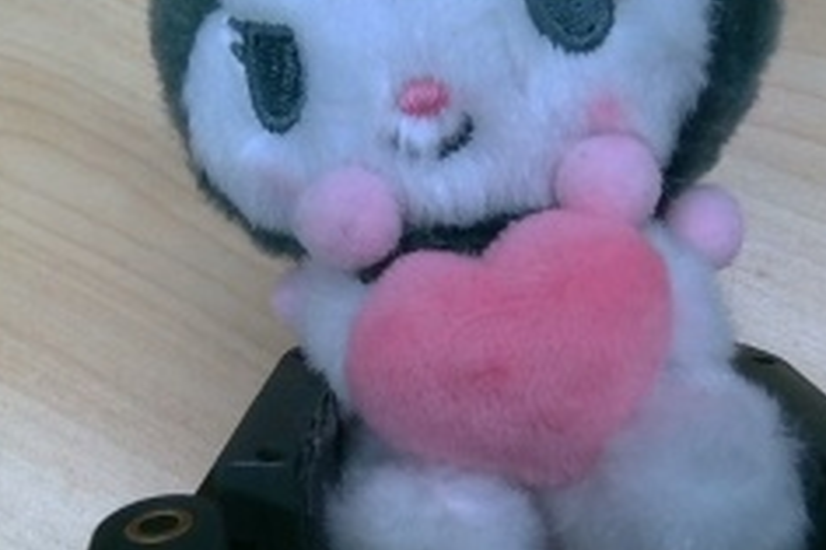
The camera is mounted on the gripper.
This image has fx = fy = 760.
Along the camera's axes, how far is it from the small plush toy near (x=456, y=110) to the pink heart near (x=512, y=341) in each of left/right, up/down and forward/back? right 5 mm, then down 23 mm, then back 6 mm
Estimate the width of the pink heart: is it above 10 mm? yes
